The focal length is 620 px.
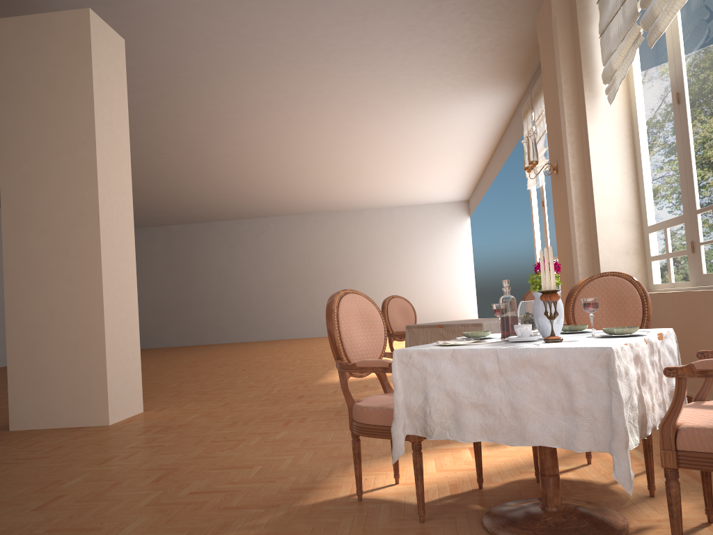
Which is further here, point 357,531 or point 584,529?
point 357,531

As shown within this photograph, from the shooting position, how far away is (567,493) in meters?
2.60

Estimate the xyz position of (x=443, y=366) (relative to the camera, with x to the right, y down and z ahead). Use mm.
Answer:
(296, 311, 2111)

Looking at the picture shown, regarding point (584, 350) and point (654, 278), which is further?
point (654, 278)

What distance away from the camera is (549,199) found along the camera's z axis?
8112 millimetres

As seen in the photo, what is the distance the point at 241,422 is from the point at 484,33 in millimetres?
5339

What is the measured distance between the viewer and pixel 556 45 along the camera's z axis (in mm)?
5249

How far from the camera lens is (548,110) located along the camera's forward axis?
564 cm

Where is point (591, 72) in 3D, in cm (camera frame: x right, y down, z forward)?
(191, -164, 502)

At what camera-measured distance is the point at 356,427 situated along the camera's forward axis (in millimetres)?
2581

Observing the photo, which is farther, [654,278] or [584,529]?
[654,278]

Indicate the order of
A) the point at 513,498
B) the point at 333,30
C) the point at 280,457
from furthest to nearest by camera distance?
the point at 333,30 > the point at 280,457 > the point at 513,498

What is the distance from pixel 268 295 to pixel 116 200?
1448 centimetres

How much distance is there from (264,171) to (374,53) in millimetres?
6412

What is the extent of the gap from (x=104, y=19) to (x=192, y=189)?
8.81 m

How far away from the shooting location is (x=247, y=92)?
8793 millimetres

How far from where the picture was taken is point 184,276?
2032 cm

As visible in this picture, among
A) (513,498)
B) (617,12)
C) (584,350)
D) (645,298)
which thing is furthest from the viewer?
(617,12)

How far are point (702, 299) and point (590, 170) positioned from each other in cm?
169

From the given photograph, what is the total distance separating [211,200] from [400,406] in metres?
15.1

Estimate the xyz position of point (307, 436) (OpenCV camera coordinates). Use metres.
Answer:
(-0.33, 1.09, 4.16)

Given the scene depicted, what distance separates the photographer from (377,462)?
3.33 meters

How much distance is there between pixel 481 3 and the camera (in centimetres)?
663
